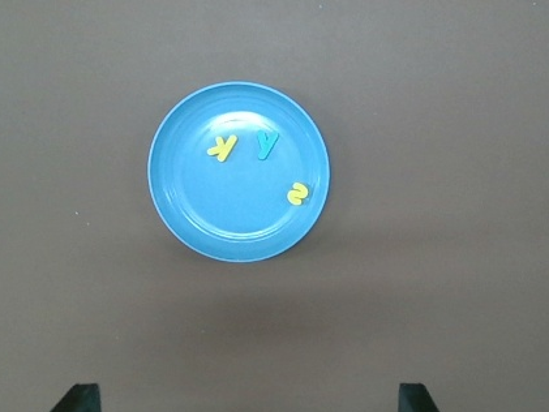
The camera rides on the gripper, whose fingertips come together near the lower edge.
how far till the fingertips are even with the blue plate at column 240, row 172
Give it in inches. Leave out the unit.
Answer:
16.2
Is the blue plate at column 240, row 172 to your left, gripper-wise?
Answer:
Yes
